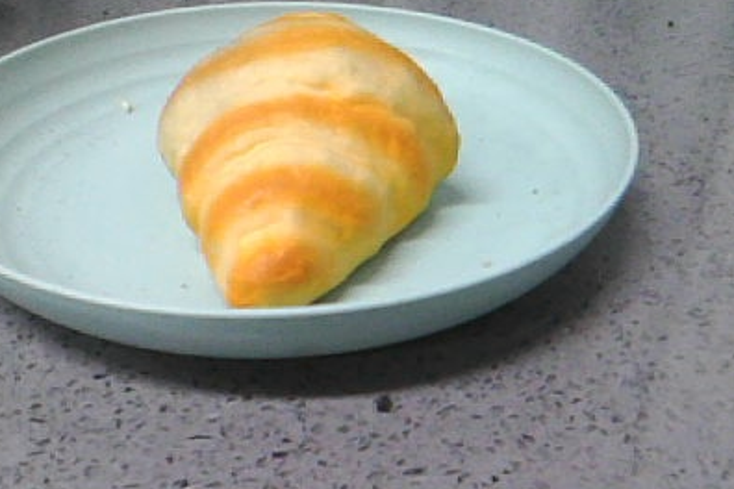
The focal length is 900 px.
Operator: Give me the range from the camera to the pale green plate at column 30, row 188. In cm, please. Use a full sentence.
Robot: The distance from the camera to the pale green plate at column 30, row 188 is 27.8 centimeters.
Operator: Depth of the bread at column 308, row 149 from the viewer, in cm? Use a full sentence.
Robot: Looking through the camera, the bread at column 308, row 149 is about 22.7 centimeters away.
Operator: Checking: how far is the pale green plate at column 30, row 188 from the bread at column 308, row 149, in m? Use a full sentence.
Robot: The straight-line distance between the pale green plate at column 30, row 188 and the bread at column 308, row 149 is 0.101 meters.
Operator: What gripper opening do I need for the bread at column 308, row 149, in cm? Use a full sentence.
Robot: A gripper closing on the bread at column 308, row 149 needs an opening of about 7.7 centimeters.
